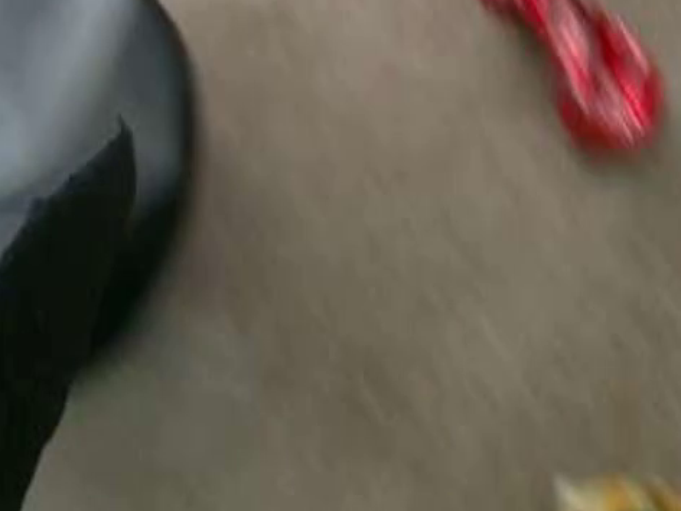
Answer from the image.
[INFO] range to the spot at (514, 482) (centimetres): 31.8
[INFO] more distant: the spot at (680, 322) or the spot at (290, 270): spot at (290, 270)
[INFO] the spot at (664, 363) vs the spot at (429, 13) farther: spot at (429, 13)
